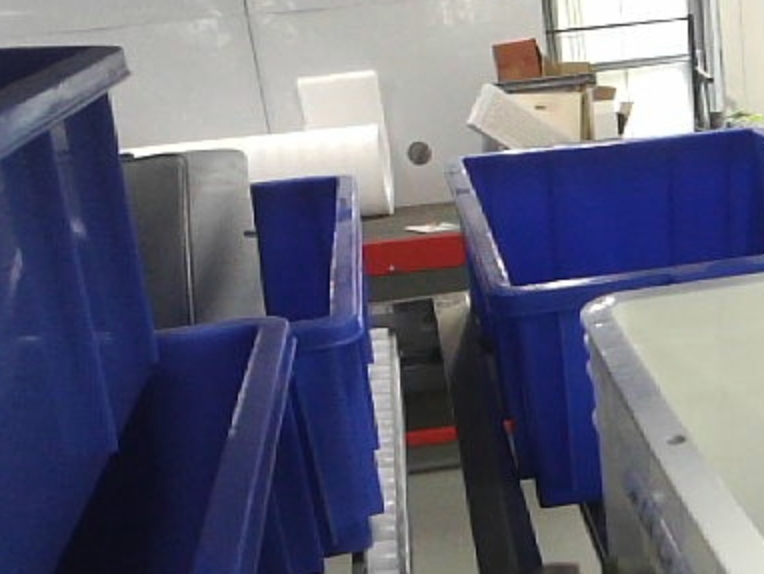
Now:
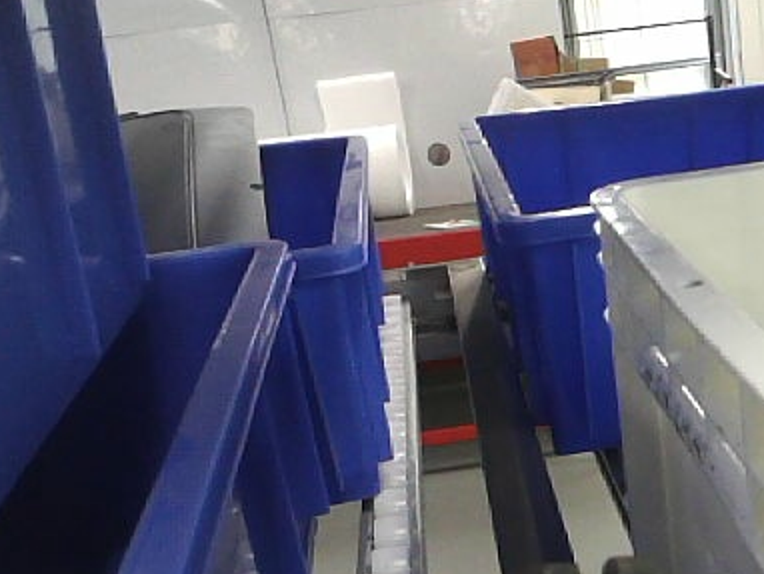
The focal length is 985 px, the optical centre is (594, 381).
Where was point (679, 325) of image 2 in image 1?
[662, 474]
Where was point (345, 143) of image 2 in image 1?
[334, 183]
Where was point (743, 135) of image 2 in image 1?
[722, 178]
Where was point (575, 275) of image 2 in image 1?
[560, 342]
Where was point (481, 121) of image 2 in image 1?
[468, 163]
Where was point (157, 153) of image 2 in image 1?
[151, 195]
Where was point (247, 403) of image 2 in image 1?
[259, 511]
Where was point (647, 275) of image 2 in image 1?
[634, 419]
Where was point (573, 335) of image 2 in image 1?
[558, 397]
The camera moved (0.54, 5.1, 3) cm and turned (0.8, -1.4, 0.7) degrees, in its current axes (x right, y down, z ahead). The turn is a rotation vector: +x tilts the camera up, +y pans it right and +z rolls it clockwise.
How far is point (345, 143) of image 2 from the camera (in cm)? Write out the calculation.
Match in image 1: (334, 183)
Lens distortion: small
Corrected for the turn = (334, 183) rotated by (-0.8, 1.4, -0.7) degrees = (358, 201)
Disparity in y = 201 - 143 = 58 px
Pixels from centre = 201 - 381 = -180 px
Depth = (focal length * move down - pixels from centre * move ahead) / disparity = (985 * 5.1 - (-180) * 3) / 58 = (5023.5 - (-540)) / 58 = 5563.5 / 58 = 95.9 cm
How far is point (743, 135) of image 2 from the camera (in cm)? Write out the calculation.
Match in image 1: (722, 178)
Lens distortion: small
Corrected for the turn = (722, 178) rotated by (-0.8, 1.4, -0.7) degrees = (744, 190)
Disparity in y = 190 - 135 = 55 px
Pixels from centre = 190 - 381 = -191 px
Depth = (focal length * move down - pixels from centre * move ahead) / disparity = (985 * 5.1 - (-191) * 3) / 55 = (5023.5 - (-573)) / 55 = 5596.5 / 55 = 101.8 cm
